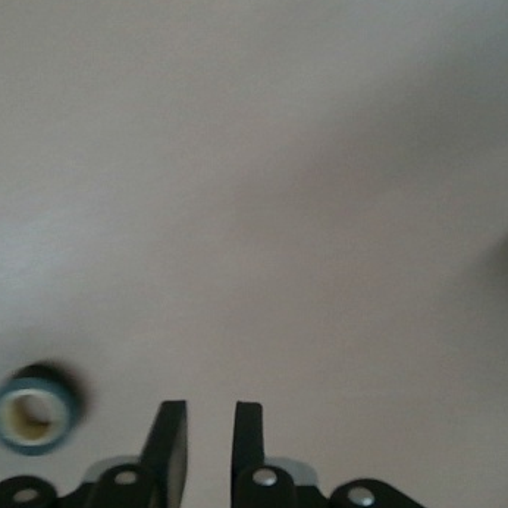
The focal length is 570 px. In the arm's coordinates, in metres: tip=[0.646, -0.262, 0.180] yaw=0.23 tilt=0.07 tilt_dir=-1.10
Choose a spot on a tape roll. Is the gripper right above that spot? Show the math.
Tape roll: pixel (35, 411)
Where the gripper would land: (223, 302)
Gap right in the picture ~ -0.116 m
Gap up in the picture ~ -0.066 m
Picture right, in the arm's axes = (cos(yaw), sin(yaw)) = (cos(0.23), sin(0.23)) = (0.974, 0.228)
Picture up, in the arm's axes = (-sin(yaw), cos(yaw)) = (-0.228, 0.974)
Move = gap right * picture right + gap up * picture up = -0.116 * (0.974, 0.228) + (-0.066) * (-0.228, 0.974) = (-0.098, -0.091) m
Goal = tip + move = (0.646, -0.262) + (-0.098, -0.091) = (0.548, -0.353) m
Length of the move = sqrt((-0.098)**2 + (-0.091)**2) = 0.134 m
Lined up (within 0.02 m)? 0.134 >= 0.02, so no
